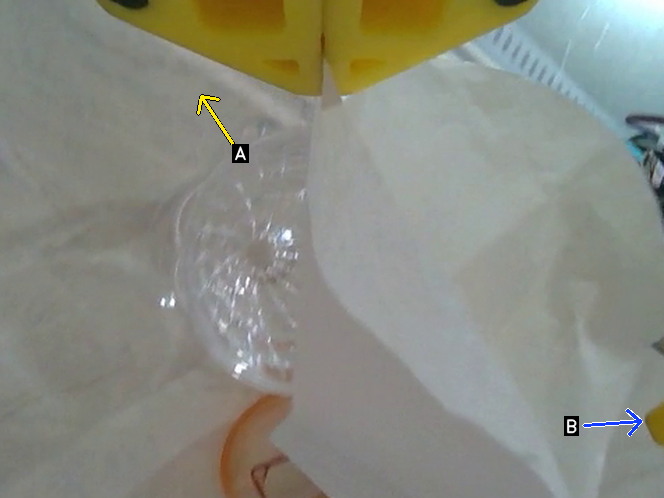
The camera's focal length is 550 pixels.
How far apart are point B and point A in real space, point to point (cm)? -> 51.7 centimetres
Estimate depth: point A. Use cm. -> 36.6 centimetres
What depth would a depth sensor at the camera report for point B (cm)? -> 54.2 centimetres
